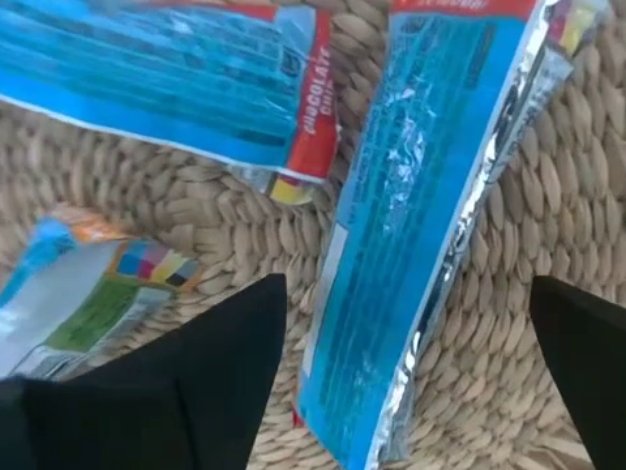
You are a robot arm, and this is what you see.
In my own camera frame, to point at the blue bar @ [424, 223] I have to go up.
